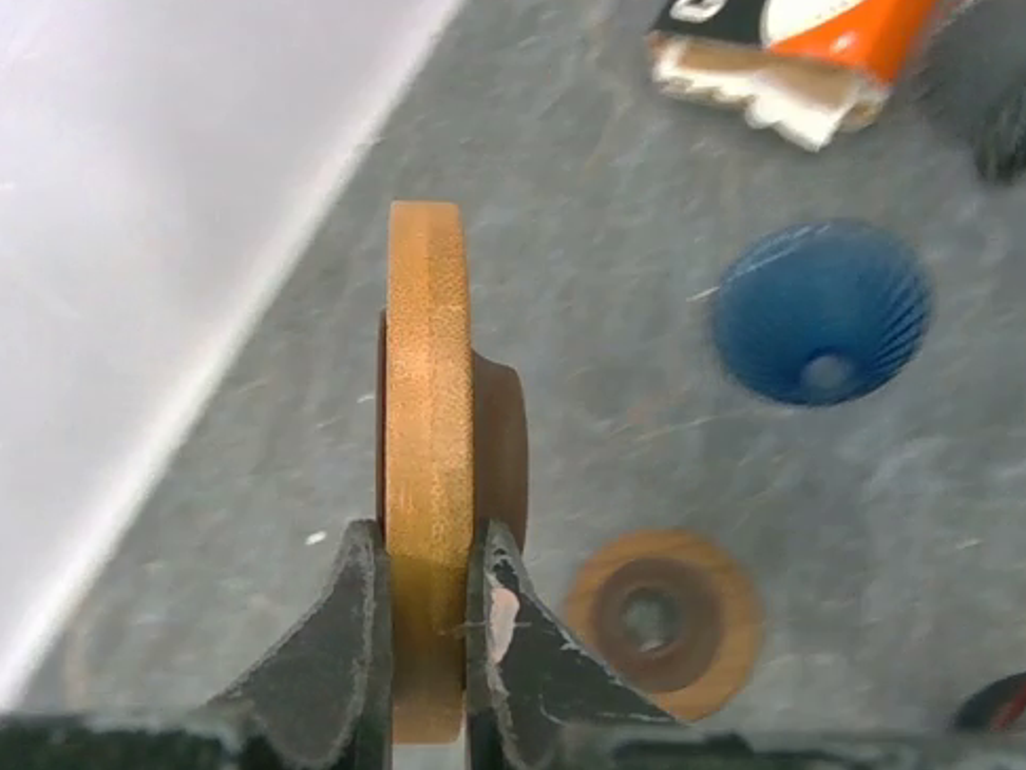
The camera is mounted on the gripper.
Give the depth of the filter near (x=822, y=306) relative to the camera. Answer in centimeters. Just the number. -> 46.5
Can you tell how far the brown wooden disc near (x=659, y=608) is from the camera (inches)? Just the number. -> 18.7
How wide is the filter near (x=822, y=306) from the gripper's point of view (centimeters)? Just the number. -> 9.4
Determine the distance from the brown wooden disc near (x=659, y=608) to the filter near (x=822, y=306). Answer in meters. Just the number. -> 0.176
